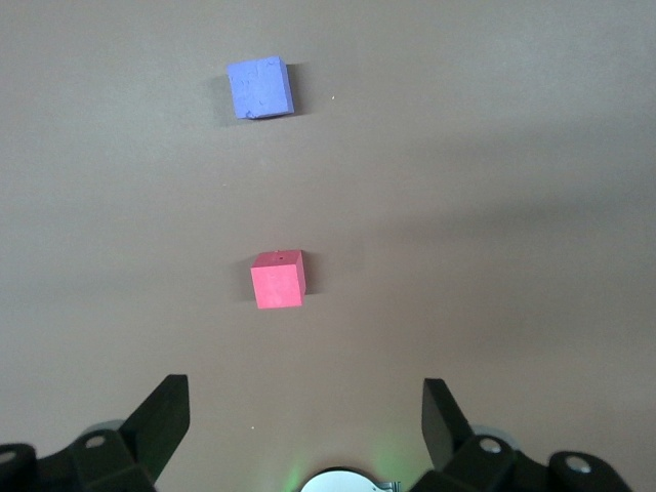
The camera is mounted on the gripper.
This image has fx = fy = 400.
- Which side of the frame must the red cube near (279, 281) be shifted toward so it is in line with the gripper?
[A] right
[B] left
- A
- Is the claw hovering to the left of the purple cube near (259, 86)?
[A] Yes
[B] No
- B
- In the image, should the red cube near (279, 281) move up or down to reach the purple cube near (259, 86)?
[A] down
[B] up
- B
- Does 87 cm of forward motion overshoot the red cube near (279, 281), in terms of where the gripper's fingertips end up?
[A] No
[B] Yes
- B
